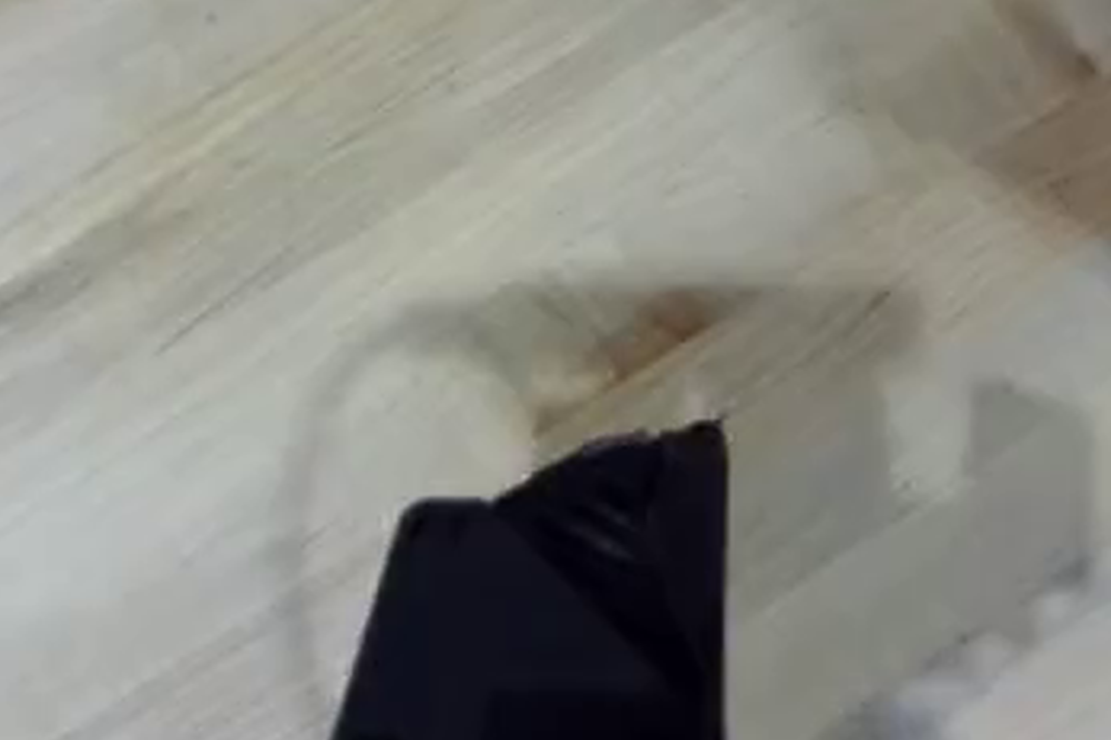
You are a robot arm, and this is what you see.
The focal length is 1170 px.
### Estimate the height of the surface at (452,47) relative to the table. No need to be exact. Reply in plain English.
Its height is 0 mm.

